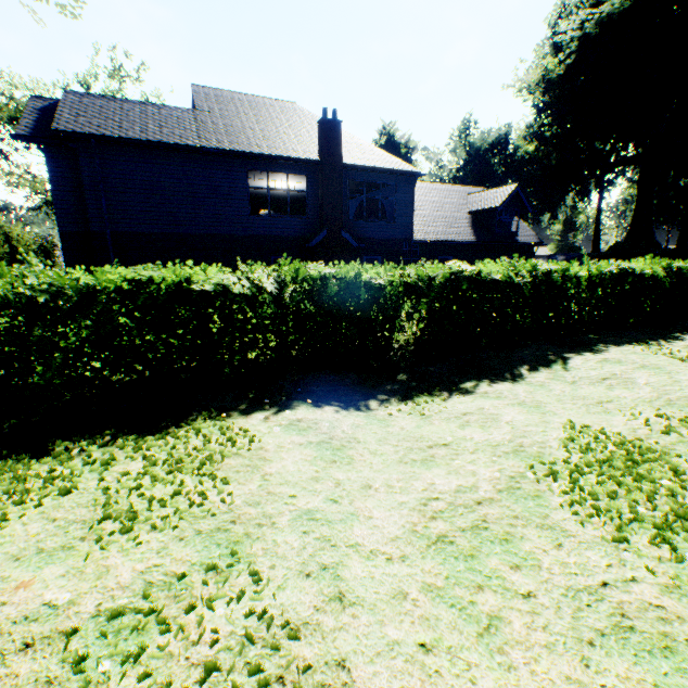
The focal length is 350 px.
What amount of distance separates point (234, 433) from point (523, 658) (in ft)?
13.1

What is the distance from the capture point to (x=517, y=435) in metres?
5.33

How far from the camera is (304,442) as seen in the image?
494 centimetres

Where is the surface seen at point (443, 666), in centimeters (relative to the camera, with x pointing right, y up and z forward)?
(65, -210, 227)

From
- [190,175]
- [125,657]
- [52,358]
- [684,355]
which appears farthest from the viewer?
[190,175]

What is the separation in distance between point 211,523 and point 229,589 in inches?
32.7

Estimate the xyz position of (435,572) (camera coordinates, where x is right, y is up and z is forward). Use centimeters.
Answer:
(80, -200, 305)

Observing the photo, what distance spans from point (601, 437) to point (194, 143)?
658 inches

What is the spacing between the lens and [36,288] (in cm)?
564

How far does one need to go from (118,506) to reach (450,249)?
68.1ft

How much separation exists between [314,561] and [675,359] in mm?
10403

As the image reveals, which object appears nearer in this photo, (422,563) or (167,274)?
(422,563)

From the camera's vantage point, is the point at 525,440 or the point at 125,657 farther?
the point at 525,440

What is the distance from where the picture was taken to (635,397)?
271 inches

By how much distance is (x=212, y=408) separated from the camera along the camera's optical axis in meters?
5.82

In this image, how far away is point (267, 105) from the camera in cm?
1902

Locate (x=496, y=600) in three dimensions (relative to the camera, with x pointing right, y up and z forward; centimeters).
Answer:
(123, -208, 282)

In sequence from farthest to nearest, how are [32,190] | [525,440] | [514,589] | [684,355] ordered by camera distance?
[32,190]
[684,355]
[525,440]
[514,589]

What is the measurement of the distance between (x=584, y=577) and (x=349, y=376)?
5458 mm

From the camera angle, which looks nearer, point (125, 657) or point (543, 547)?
point (125, 657)

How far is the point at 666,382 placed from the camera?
730cm

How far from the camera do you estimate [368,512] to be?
3.68 metres

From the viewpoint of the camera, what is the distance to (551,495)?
4.05m
